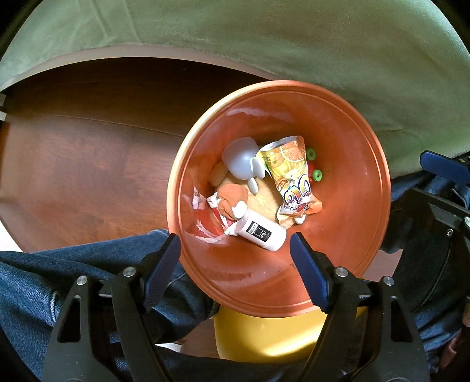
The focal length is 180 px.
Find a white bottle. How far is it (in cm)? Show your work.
Position in the image: (257, 228)
Edges: (255, 242), (267, 218)
Span in the image = sqrt((267 - 255)^2 + (242 - 218)^2) = 27 px
True span ≈ 4.2 cm
Depth = focal length * true span / span in the image = 180 * 4.2 / 27 = 28.0 cm
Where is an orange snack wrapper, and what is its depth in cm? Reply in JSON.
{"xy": [284, 157], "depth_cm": 22.8}
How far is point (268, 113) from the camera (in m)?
0.189
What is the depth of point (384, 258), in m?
0.462
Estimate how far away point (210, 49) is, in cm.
14.8
